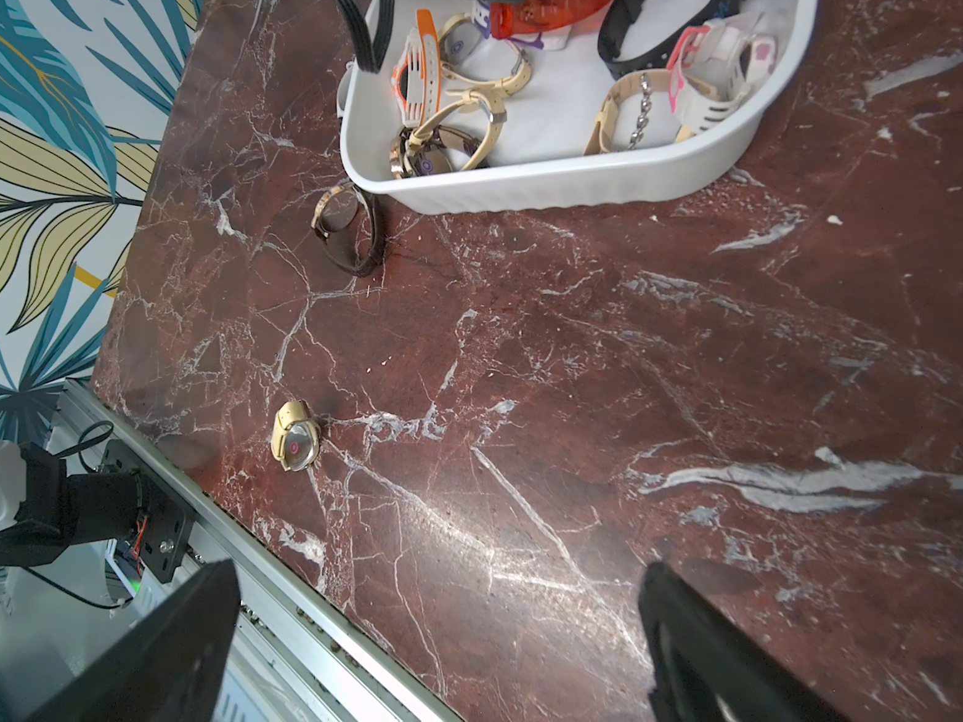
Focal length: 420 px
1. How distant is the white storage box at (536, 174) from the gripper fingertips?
6.8 in
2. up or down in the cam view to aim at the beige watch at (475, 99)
Up
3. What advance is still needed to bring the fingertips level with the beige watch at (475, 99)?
8.8 in
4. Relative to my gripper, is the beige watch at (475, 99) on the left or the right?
Right
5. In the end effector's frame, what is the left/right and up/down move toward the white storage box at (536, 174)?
Right 2.0 in, up 2.7 in
